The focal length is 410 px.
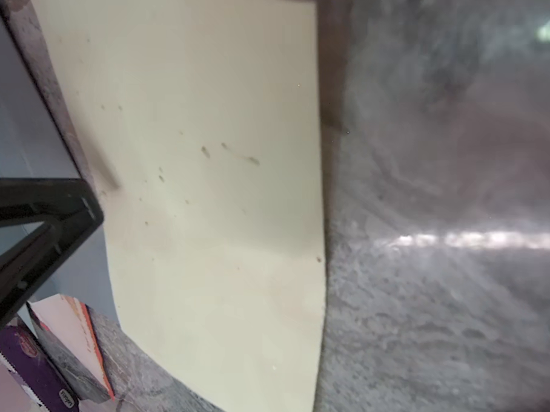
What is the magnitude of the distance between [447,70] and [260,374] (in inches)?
4.81

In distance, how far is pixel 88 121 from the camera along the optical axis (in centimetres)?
14.5

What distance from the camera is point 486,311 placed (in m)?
0.07

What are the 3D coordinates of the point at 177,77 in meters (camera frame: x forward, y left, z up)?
(0.102, 0.023, 0.029)

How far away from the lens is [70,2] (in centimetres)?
11.8

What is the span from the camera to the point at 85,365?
37.6cm

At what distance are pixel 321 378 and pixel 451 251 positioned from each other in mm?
68

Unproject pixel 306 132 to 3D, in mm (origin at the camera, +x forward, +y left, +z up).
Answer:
(84, -7, 14)

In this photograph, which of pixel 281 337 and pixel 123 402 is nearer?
pixel 281 337

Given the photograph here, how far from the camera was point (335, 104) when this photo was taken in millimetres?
77

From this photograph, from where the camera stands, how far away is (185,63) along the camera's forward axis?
0.10 m

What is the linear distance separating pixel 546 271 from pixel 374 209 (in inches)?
1.26

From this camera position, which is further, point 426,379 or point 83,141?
point 83,141

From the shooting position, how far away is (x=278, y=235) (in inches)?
4.16

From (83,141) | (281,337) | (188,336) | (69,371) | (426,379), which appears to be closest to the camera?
(426,379)

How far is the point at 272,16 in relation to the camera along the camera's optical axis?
77 millimetres

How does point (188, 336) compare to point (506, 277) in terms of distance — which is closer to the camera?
point (506, 277)

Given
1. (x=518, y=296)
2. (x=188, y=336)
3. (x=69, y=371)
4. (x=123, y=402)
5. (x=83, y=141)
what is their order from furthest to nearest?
1. (x=69, y=371)
2. (x=123, y=402)
3. (x=188, y=336)
4. (x=83, y=141)
5. (x=518, y=296)

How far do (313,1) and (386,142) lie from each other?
0.084 ft

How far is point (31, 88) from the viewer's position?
0.16m

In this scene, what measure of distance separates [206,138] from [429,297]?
64mm

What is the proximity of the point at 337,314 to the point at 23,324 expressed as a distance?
51.2 centimetres

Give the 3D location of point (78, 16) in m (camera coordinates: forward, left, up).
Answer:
(0.119, 0.054, 0.048)
